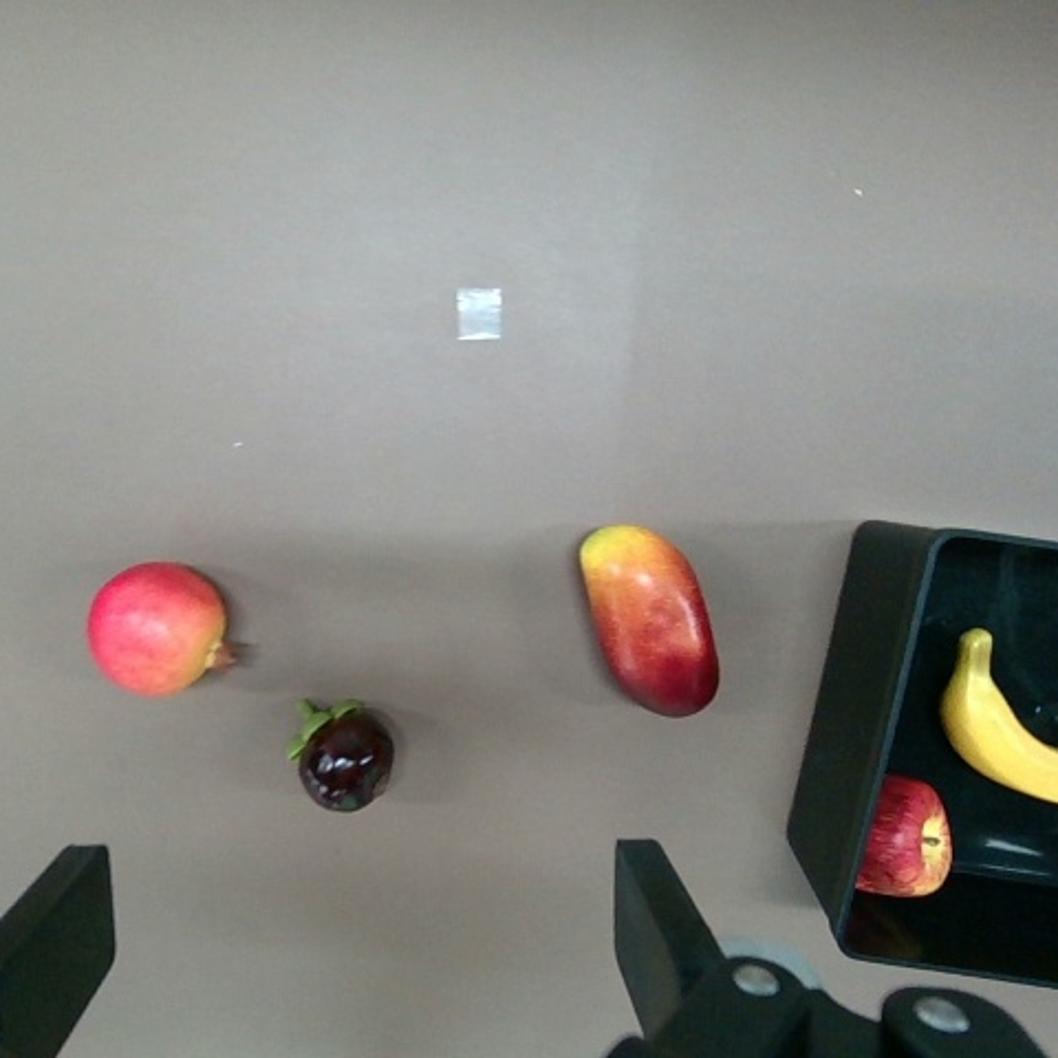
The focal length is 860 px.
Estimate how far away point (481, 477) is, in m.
0.523
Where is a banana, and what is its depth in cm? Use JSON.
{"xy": [984, 728], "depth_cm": 50.7}
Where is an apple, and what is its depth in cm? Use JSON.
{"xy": [907, 860], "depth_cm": 49.1}
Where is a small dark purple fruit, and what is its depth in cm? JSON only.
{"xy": [342, 750], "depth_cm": 51.0}
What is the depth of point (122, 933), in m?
0.591
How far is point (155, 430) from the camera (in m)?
0.525
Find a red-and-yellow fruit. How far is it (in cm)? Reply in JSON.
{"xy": [642, 585], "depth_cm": 48.1}
